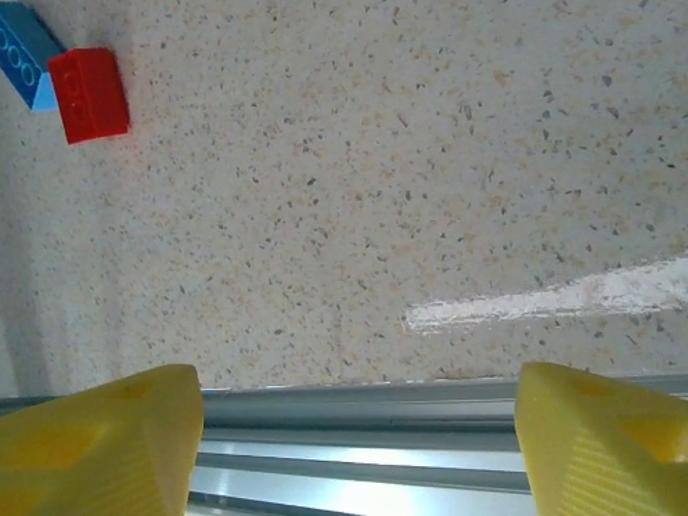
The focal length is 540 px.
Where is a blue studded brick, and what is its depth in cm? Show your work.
Position in the image: (18, 53)
Edges: (2, 71), (51, 34)
Size in the image = sqrt((51 - 2)**2 + (71 - 34)**2) = 61 px
True size ~ 3.8 cm
Distance = focal length * true size / size in the image = 540 * 3.8 / 61 = 33.6 cm
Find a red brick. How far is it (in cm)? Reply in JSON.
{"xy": [87, 94], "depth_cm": 28.5}
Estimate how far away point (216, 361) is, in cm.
31.2
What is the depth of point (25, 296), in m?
0.439
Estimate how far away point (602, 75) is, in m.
0.167
